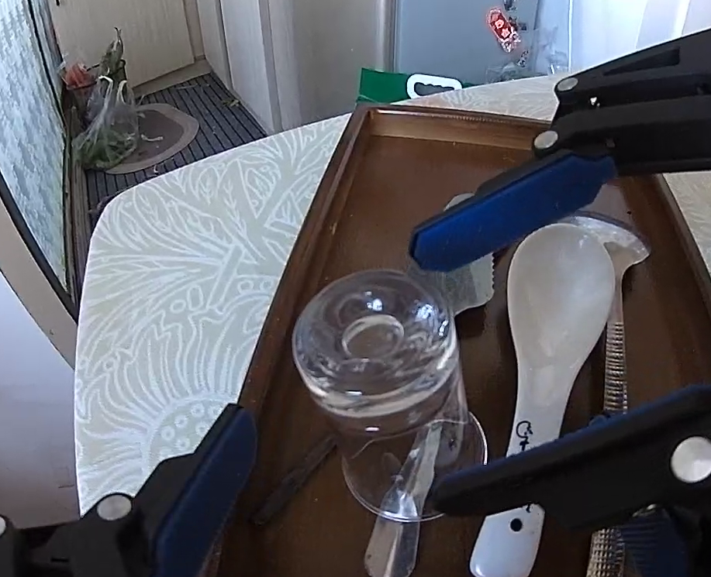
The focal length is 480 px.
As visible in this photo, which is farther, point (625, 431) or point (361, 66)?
point (361, 66)

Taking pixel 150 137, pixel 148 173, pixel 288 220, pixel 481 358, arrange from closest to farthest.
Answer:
pixel 481 358
pixel 288 220
pixel 148 173
pixel 150 137

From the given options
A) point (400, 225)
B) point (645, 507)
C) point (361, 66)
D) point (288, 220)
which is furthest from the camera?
point (361, 66)

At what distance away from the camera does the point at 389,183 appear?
23.9 centimetres

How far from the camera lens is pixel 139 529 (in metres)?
0.071

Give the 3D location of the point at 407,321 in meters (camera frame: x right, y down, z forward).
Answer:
(0.010, 0.007, 0.096)

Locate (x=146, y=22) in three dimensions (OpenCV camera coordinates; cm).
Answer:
(-86.0, -103.4, 154.2)

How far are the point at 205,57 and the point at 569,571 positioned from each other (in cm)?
209.9

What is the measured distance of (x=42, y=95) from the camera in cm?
105.2

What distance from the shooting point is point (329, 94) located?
3.375ft

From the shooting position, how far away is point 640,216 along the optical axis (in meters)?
0.214

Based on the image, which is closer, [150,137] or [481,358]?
[481,358]

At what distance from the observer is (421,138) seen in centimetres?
26.8

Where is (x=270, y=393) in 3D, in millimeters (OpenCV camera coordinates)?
(-27, 33, 146)

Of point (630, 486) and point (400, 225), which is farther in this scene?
point (400, 225)

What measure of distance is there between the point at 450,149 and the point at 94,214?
1250mm

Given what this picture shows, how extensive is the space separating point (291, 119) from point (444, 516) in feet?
4.098

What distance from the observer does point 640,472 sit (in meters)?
0.059

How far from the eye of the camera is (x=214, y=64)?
5.490 ft

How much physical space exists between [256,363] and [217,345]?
4.8cm

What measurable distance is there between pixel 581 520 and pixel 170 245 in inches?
8.80

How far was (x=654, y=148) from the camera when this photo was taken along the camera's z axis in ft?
0.320

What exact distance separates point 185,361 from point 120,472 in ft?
0.177
